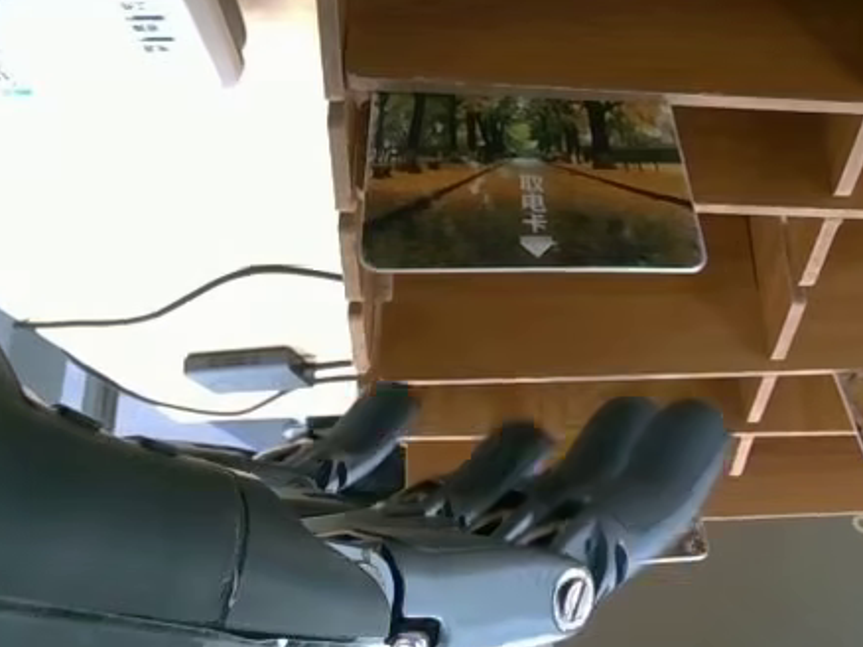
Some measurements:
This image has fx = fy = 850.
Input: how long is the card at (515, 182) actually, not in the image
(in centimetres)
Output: Approximately 5.2 centimetres.
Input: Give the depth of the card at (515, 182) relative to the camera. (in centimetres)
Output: Approximately 13.7 centimetres.
